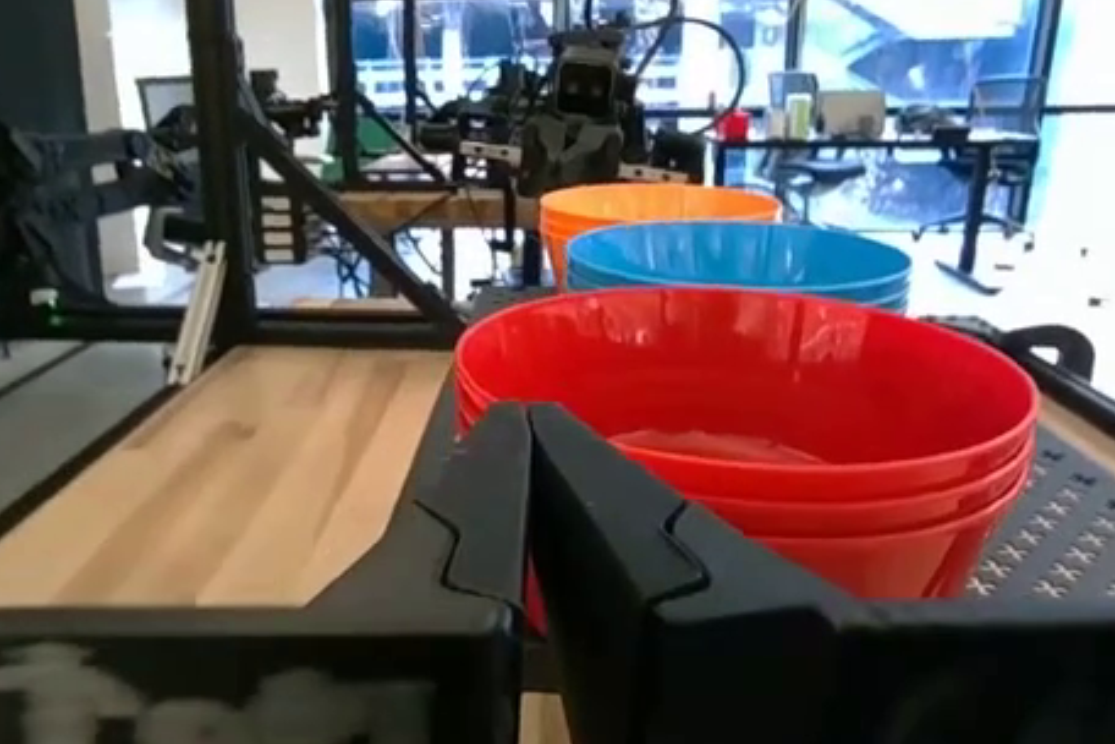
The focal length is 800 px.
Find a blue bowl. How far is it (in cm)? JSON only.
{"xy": [803, 260], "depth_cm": 31.0}
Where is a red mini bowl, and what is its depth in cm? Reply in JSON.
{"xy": [825, 375], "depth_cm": 21.4}
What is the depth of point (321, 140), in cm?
209.6
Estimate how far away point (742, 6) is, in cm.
479.4
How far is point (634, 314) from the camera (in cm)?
23.0
